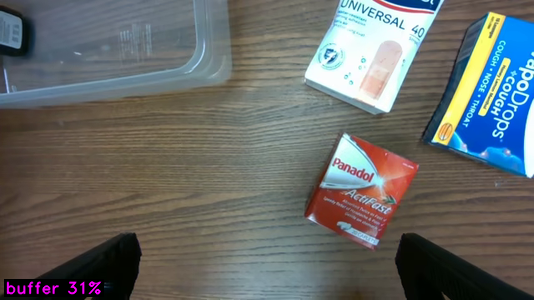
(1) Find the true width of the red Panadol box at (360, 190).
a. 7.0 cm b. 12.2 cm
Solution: a. 7.0 cm
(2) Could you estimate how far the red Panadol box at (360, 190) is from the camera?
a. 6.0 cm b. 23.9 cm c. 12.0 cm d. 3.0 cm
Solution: b. 23.9 cm
